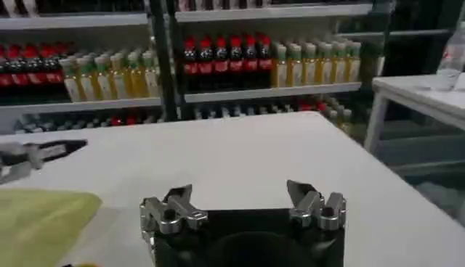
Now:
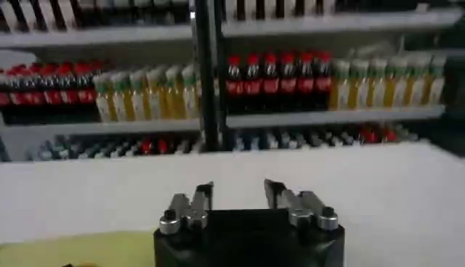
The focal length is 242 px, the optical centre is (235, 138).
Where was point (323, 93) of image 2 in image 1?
[265, 72]
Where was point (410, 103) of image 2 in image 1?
[335, 79]
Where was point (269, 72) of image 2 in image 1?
[219, 54]
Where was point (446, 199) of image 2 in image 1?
[303, 143]
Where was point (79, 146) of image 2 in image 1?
[51, 124]
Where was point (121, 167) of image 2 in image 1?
[95, 134]
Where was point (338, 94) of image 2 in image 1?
[278, 73]
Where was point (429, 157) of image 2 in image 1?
[312, 119]
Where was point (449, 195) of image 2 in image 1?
[307, 141]
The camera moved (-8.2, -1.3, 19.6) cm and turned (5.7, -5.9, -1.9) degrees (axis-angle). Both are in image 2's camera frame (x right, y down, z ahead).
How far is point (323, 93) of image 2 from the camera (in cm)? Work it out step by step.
Match in image 1: (265, 72)
Lens distortion: small
Corrected for the turn = (265, 72) rotated by (-5.7, 5.9, 1.9) degrees = (292, 98)
Disparity in x = 292 - 323 = -31 px
Pixels from centre = 292 - 235 = 57 px
Depth = (focal length × move right - pixels from centre × move ahead) / disparity = (242 × (-8.2) - 57 × 19.6) / (-31) = (-1984.4 - 1117.2) / (-31) = -3101.6 / (-31) = 100.1 cm
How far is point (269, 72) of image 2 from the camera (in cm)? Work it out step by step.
Match in image 1: (219, 54)
Lens distortion: small
Corrected for the turn = (219, 54) rotated by (-5.7, 5.9, 1.9) degrees = (246, 80)
Disparity in x = 246 - 269 = -23 px
Pixels from centre = 246 - 235 = 11 px
Depth = (focal length × move right - pixels from centre × move ahead) / disparity = (242 × (-8.2) - 11 × 19.6) / (-23) = (-1984.4 - 215.6) / (-23) = -2200 / (-23) = 95.7 cm
